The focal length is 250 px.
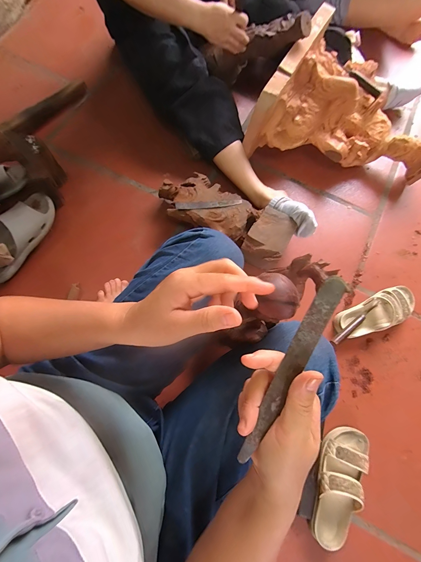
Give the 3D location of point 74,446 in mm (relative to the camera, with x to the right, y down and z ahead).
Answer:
(-124, 150, 229)

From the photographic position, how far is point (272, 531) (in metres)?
0.22

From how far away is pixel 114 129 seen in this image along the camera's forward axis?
780 mm

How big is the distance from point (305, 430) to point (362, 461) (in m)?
0.49

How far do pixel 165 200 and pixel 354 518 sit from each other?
888 millimetres

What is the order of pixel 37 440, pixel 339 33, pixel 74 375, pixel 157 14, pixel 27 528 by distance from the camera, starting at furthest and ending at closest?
1. pixel 339 33
2. pixel 157 14
3. pixel 74 375
4. pixel 37 440
5. pixel 27 528

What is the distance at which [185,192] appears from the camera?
0.68 meters

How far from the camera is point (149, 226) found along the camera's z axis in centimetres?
73.6

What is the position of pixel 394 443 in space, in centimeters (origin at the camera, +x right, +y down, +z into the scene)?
(43.1, 38.1, 59.1)

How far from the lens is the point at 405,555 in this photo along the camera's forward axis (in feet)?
1.73

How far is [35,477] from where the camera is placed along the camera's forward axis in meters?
0.20

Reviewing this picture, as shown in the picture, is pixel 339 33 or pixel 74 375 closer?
pixel 74 375

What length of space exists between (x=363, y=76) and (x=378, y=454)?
3.336 feet

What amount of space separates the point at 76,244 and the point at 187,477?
63.3 cm

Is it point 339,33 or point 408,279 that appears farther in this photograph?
point 339,33

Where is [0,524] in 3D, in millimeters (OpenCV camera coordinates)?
(-136, 158, 164)

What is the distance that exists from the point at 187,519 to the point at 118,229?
0.66 meters

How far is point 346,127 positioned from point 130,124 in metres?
0.65

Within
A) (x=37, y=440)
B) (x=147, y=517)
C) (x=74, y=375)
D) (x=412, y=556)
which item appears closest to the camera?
(x=37, y=440)

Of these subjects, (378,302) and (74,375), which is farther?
(378,302)

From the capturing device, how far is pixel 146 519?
29.1 cm

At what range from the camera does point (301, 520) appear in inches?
20.92

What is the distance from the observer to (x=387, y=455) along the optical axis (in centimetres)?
58.6
